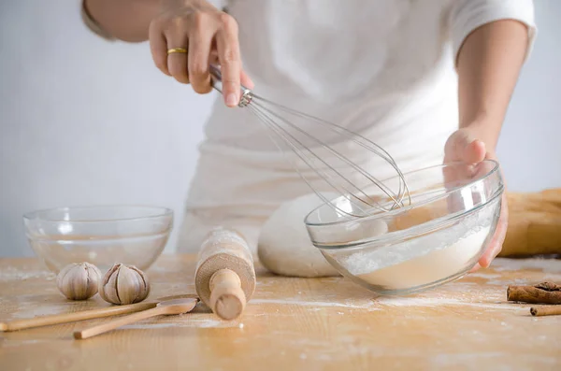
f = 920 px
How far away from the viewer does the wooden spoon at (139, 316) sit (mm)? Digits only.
858

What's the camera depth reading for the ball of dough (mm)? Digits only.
1099

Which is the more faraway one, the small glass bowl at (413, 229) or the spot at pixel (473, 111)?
spot at pixel (473, 111)

